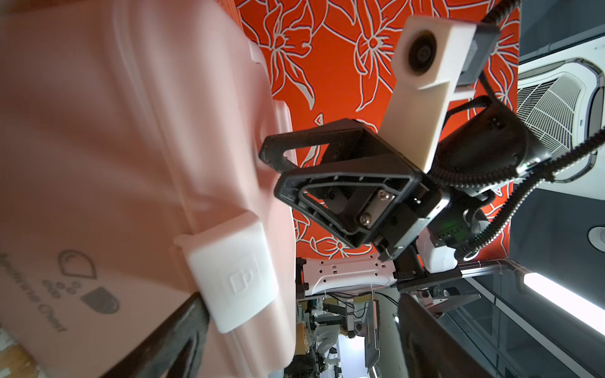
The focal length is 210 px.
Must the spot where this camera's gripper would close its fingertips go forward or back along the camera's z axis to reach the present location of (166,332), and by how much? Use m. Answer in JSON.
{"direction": "back", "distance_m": 0.026}

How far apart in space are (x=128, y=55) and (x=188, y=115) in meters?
0.022

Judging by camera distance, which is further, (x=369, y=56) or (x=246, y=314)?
(x=369, y=56)

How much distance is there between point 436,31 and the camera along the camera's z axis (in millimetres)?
117

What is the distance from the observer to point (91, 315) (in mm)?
116

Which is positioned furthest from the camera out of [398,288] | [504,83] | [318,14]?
[504,83]

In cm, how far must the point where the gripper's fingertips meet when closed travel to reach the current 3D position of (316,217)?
6.2

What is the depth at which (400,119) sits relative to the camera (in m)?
0.152

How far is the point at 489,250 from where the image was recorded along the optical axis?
2.659 feet

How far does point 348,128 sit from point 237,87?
4.11 inches

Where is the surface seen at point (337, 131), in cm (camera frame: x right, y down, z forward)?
(2.6, -3.9, 17.1)

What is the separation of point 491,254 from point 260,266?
1048mm

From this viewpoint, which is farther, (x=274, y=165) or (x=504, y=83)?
(x=504, y=83)

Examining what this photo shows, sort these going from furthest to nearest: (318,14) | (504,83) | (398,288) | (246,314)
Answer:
(504,83)
(318,14)
(398,288)
(246,314)

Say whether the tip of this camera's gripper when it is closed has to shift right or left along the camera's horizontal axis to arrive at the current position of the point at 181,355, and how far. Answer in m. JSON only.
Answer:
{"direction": "left", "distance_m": 0.046}

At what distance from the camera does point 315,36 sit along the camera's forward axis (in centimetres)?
65.3

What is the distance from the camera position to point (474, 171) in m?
0.190

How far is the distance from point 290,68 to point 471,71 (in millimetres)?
622

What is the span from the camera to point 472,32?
0.120 meters

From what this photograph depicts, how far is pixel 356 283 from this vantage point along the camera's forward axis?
456 millimetres

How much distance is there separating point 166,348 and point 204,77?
8.5cm

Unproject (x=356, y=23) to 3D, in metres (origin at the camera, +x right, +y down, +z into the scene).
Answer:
(0.154, -0.455, 0.647)

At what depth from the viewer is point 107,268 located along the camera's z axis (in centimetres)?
11.0

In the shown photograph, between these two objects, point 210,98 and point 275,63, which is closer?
point 210,98

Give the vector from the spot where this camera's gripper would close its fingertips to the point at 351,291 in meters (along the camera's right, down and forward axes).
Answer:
(0.104, 0.181, 0.385)

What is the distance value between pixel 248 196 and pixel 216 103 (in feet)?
0.147

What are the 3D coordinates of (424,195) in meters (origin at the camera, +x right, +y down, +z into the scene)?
(0.083, 0.008, 0.148)
